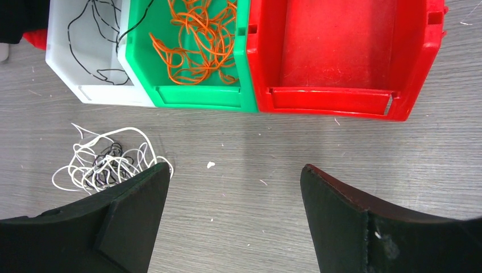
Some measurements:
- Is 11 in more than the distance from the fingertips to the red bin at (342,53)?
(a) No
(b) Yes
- (b) Yes
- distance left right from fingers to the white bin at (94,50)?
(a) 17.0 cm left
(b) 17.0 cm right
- (a) 17.0 cm left
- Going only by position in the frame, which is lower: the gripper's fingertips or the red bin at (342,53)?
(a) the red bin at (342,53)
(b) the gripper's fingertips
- (b) the gripper's fingertips
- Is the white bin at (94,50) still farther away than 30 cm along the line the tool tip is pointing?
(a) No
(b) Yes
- (a) No
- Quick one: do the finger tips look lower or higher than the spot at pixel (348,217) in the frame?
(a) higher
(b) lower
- (a) higher
